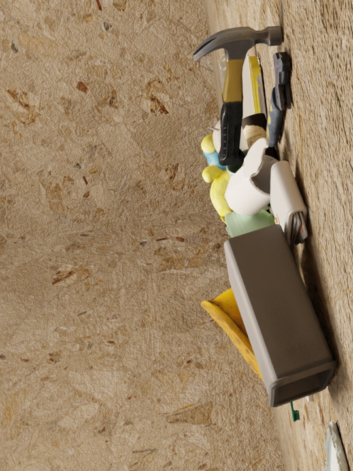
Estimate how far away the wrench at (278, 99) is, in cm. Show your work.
Edges: (284, 51), (275, 147)
Actual span across the line of sight ≈ 14.4 cm
Span in the image = √((284 − 275)² + (147 − 51)²) = 96 px
Focal length ≈ 600 px
Distance = focal length × actual span / span in the image = 600 × 14.4 / 96 = 90.0 cm
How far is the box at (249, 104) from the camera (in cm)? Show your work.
Edges: (259, 57), (218, 150)
Actual span across the line of sight ≈ 19.7 cm
Span in the image = √((259 − 218)² + (150 − 57)²) = 102 px
Distance = focal length × actual span / span in the image = 600 × 19.7 / 102 = 115.9 cm
